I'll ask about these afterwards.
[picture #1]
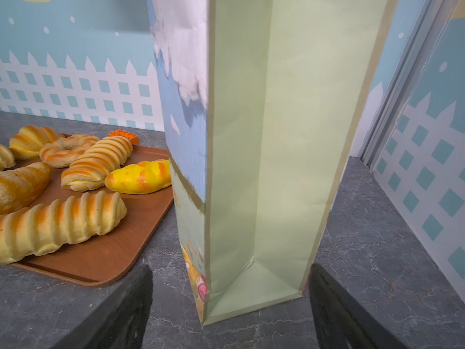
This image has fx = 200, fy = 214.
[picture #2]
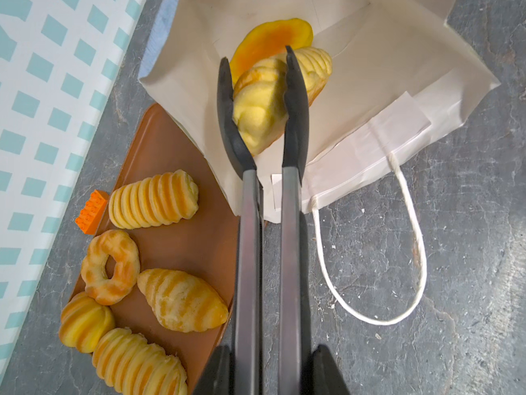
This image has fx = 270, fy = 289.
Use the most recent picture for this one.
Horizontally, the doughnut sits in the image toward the left.
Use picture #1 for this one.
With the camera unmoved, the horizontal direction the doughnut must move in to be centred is right.
